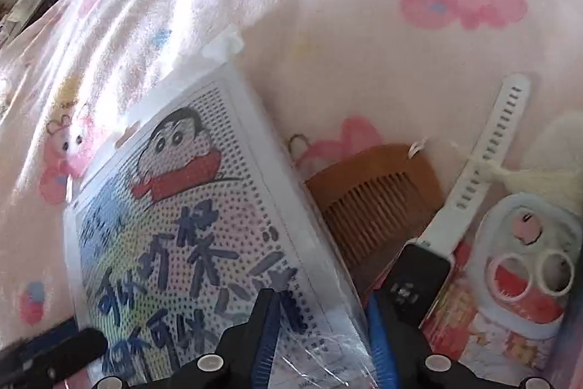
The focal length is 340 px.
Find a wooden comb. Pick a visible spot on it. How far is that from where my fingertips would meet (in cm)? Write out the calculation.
Where the fingertips would meet: pixel (322, 304), depth ≈ 12.9 cm
Wooden comb: pixel (378, 197), depth ≈ 15.5 cm
Forward = object depth − fingertip depth = 15.5 − 12.9 = 2.6 cm
Right of the fingertips ≈ 2.6 cm
Down from the fingertips ≈ -4.2 cm
Total distance = √(forward² + right² + down²) = √(2.6² + 2.6² + (-4.2)²) = 5.6 cm
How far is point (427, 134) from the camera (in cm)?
15.8
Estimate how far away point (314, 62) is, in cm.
18.3
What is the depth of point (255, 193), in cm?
13.7
